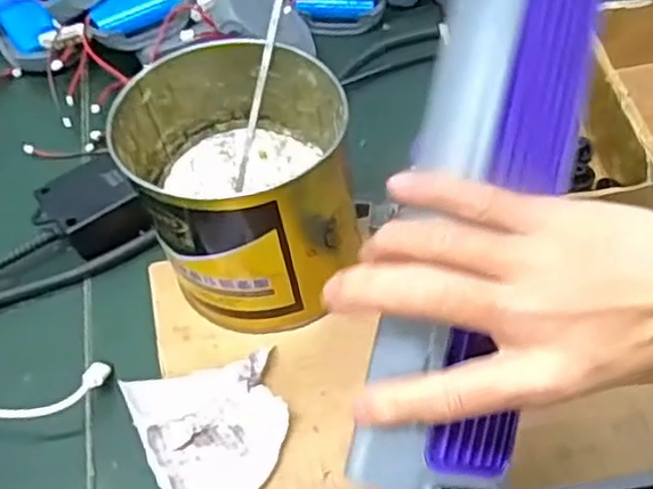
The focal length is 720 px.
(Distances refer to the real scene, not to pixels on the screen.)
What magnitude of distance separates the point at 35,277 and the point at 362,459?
29.8 centimetres

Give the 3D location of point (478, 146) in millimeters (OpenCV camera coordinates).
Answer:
(64, -40, 293)

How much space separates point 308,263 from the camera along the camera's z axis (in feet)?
1.36

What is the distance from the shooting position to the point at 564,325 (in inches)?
9.70

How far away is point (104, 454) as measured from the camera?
1.401 feet

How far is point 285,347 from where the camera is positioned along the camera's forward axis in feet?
1.46

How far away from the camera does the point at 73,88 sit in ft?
1.94

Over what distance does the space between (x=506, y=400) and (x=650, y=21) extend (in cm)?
38.8

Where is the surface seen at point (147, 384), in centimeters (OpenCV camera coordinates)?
(-9.6, 8.1, 42.4)

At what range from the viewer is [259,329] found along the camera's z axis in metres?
0.46

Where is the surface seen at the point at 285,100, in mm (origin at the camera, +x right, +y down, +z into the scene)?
(-20, -86, 461)

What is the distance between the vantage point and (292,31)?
0.59m

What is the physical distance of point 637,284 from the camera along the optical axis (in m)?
0.25

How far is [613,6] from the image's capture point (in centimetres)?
52.0

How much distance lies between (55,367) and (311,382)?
15.5 cm
